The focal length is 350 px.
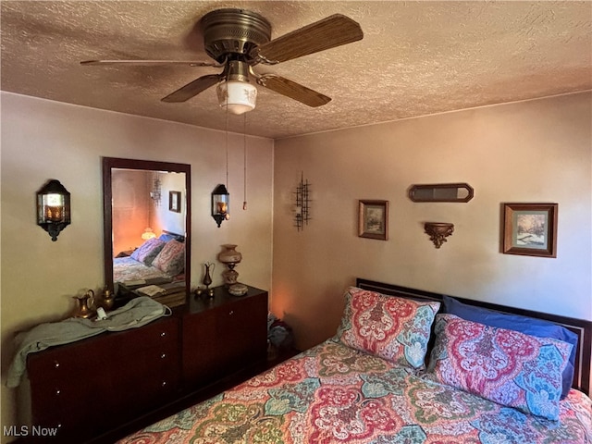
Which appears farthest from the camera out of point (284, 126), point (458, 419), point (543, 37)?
point (284, 126)

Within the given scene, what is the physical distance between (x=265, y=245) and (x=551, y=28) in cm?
303

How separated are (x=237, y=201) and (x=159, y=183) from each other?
2.73 feet

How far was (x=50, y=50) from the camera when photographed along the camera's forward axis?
151 centimetres

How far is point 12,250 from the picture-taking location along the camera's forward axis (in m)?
2.25

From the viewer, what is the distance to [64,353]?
6.86 feet

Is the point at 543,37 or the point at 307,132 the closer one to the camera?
the point at 543,37

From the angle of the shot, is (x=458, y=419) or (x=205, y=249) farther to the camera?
(x=205, y=249)

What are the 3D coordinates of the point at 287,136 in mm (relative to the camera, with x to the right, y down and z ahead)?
(-91, -888, 3611)

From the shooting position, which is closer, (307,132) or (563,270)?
(563,270)

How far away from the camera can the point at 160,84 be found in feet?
6.49

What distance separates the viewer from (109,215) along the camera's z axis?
265 centimetres

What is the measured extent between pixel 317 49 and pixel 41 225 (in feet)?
7.37

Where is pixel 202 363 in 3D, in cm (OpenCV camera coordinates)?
(-76, 115, 283)

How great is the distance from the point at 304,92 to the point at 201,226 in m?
2.08

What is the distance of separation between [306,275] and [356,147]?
4.49ft

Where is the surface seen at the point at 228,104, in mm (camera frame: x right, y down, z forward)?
(-244, -419, 1247)

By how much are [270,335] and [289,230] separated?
110 centimetres

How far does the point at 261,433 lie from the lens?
5.35 feet

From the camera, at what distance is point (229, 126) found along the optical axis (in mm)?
3195

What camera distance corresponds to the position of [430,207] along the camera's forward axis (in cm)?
269

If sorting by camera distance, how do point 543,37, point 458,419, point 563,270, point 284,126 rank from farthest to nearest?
point 284,126, point 563,270, point 458,419, point 543,37

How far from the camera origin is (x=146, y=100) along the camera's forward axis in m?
2.32
